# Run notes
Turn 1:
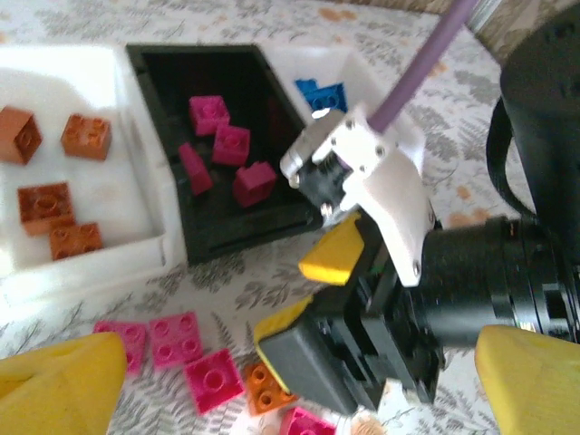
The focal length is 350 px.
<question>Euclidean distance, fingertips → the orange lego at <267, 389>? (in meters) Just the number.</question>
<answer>0.165</answer>
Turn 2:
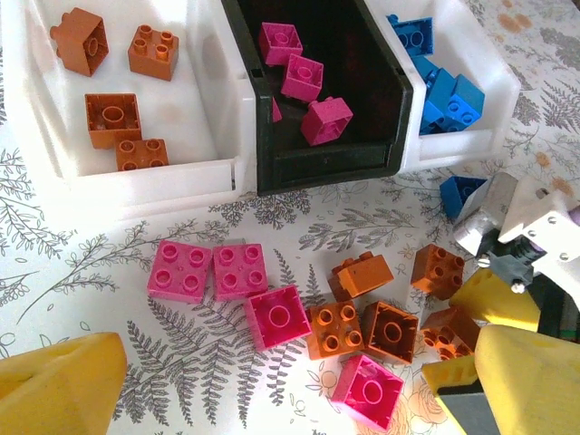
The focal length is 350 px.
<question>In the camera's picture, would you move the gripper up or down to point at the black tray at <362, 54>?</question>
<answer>up</answer>
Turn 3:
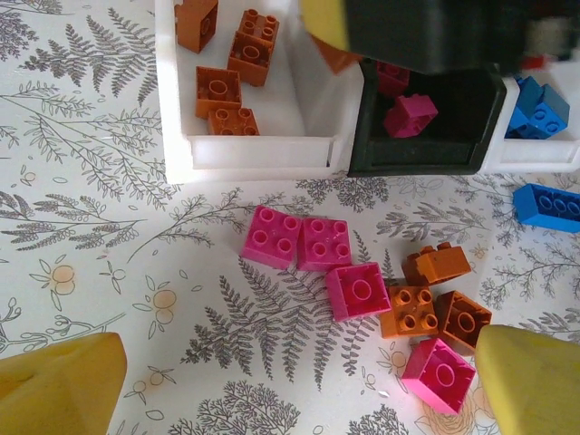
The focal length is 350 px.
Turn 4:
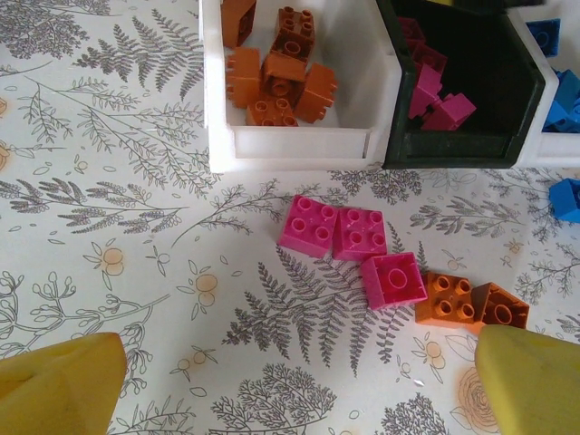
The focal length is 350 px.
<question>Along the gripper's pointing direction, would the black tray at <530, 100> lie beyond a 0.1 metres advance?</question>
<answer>yes</answer>
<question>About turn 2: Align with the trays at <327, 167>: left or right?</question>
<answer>right</answer>
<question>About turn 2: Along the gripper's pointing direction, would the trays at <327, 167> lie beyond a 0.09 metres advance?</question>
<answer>yes</answer>
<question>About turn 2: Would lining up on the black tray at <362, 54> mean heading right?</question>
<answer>yes</answer>
